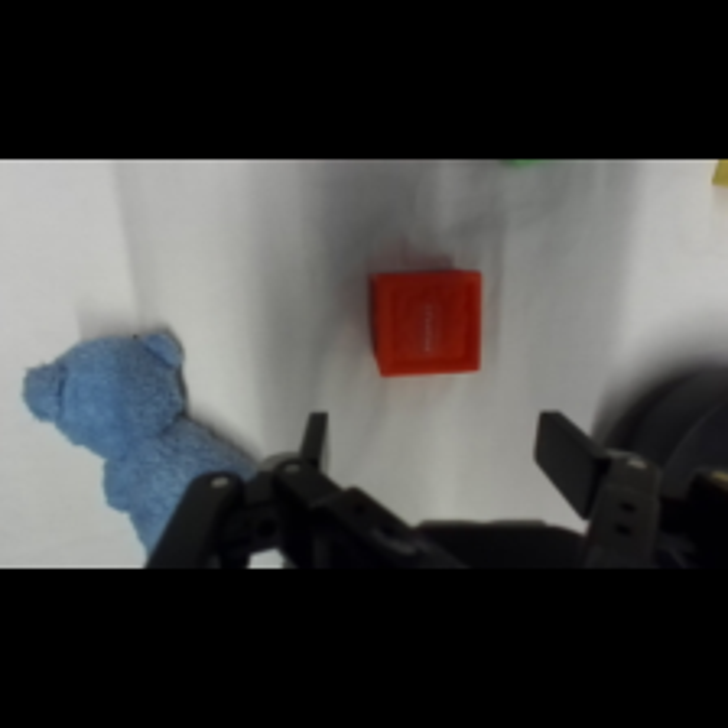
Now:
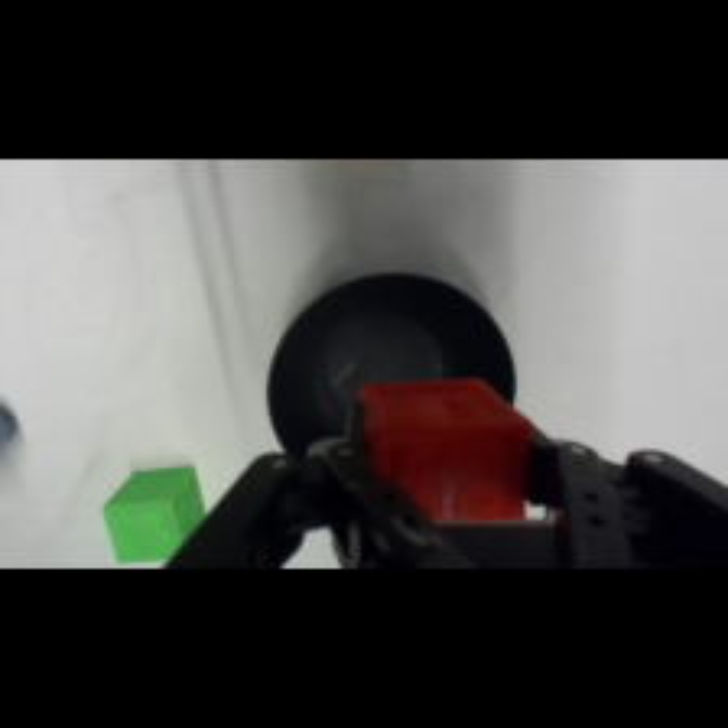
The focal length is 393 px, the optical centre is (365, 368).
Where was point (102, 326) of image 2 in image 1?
hidden
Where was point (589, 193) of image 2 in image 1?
out of view
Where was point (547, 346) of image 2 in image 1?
out of view
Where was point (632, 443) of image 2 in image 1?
out of view
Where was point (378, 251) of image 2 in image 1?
out of view
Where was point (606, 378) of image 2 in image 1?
out of view
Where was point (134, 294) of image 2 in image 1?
hidden
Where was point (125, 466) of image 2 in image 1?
hidden
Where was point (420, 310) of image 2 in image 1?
out of view
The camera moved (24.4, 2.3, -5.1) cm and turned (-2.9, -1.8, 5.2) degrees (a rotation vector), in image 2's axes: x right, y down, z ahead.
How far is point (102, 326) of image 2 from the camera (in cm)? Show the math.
Match in image 1: hidden, so can't triangulate
Estimated depth ≈ 31.9 cm
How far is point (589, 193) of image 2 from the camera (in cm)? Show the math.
Match in image 1: out of view, so can't triangulate
Estimated depth ≈ 30.1 cm
